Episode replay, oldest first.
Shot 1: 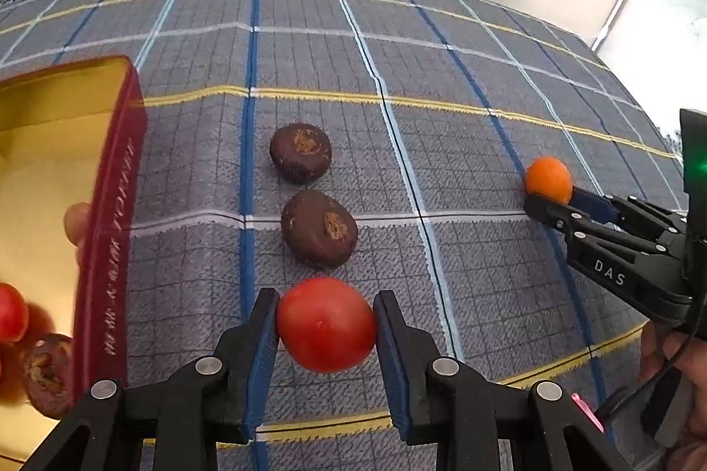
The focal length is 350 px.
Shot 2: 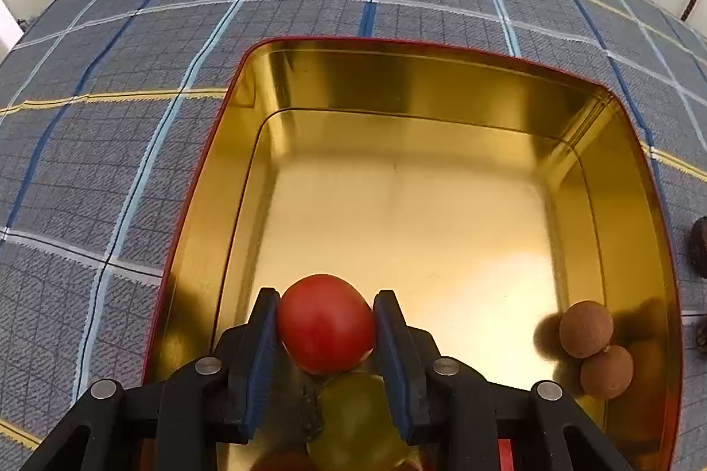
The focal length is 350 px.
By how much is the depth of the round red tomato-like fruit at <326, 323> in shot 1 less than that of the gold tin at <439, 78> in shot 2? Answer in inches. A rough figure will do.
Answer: 2 inches
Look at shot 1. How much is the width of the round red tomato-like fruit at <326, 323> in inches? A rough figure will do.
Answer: 1 inch
